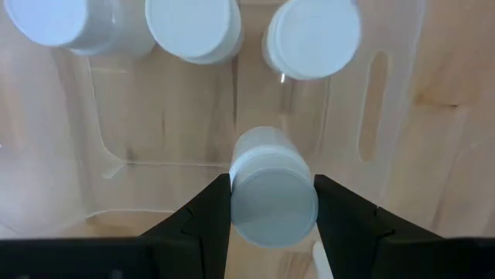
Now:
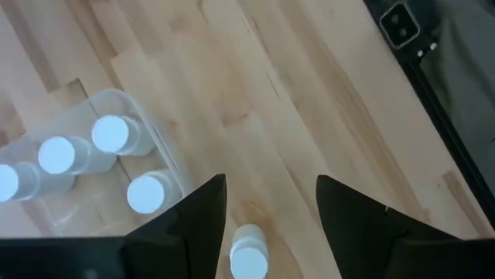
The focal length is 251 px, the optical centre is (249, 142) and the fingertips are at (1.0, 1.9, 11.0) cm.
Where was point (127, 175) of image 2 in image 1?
[234, 88]
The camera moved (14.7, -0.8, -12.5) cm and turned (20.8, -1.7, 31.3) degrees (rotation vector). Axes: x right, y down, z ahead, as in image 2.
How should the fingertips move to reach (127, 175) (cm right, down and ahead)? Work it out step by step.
In image 1: (234, 88)
Lens distortion: small
Corrected for the turn = (234, 88) rotated by (-20.8, 1.7, -31.3) degrees = (240, 189)
Disparity in x = 240 − 127 = 113 px
Pixels from centre = 240 − 249 = -9 px
Depth = (focal length × move right − pixels from centre × move ahead) ÷ disparity = (251 × 14.7 − (-9) × (-12.5)) ÷ 113 = (3689.7 − 112.5) ÷ 113 = 3577.2 ÷ 113 = 31.7 cm
Right of the camera ≈ -15.6 cm
Down from the camera ≈ 4.2 cm
From the fingertips = (right, down, depth) − fingertips = (-15.6, 4.2, 31.7) − (1.0, 1.9, 11.0) = (-16.6, 2.3, 20.7) cm
Between the fingers? no
